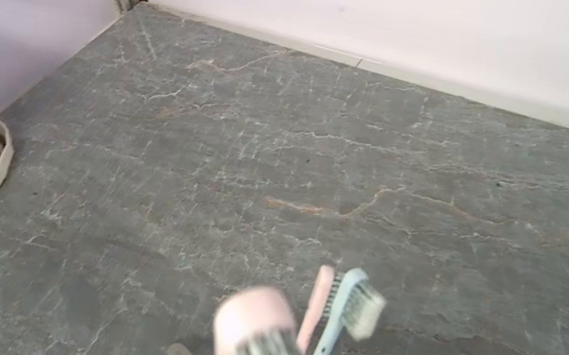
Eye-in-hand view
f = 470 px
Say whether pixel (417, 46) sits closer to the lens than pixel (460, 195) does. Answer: no
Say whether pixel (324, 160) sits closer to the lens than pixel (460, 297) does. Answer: no
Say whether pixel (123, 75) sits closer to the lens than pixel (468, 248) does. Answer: no
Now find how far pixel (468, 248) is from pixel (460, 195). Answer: approximately 4.9 centimetres
